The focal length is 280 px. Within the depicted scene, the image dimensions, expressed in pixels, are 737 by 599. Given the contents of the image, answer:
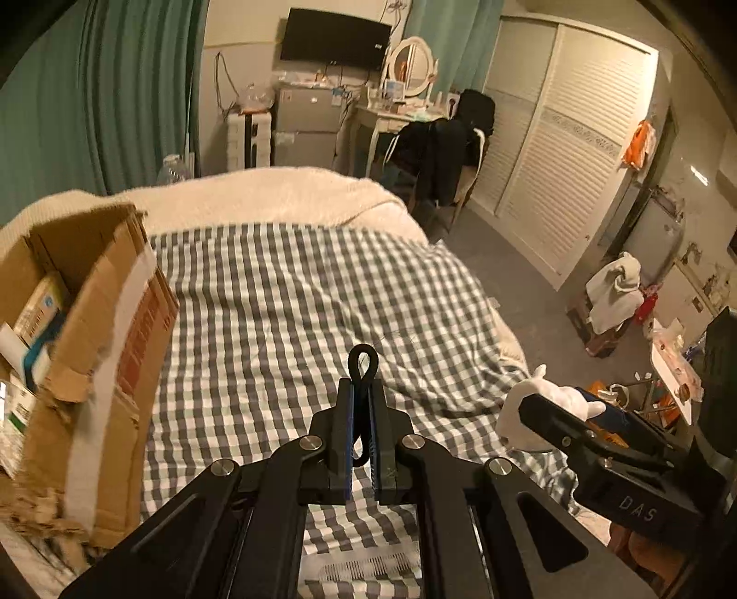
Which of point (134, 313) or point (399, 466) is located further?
point (134, 313)

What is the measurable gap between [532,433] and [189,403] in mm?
279

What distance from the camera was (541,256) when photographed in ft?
5.766

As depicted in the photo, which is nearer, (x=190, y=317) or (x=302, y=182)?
(x=190, y=317)

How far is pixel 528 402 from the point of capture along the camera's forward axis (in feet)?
0.436

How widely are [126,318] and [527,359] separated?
146.7 cm

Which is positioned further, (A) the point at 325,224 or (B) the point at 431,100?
(B) the point at 431,100

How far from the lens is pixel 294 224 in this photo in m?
0.393

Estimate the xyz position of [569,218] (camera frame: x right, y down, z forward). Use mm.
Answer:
(1448, -666, 1456)

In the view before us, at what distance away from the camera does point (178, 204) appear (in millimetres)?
423

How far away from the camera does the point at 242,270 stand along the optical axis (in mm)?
328

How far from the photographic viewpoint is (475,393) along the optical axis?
0.956 feet

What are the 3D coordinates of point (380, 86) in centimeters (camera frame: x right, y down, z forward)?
(16.3, -163.5, 153.5)

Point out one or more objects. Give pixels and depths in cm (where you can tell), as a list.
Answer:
- open cardboard box (83, 323)
- toy (517, 425): 14.3 cm

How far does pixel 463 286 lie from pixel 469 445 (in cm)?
21.2

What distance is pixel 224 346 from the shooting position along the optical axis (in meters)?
0.281

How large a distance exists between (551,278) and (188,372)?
2.180m

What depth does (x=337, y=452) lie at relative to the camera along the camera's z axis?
0.069 metres
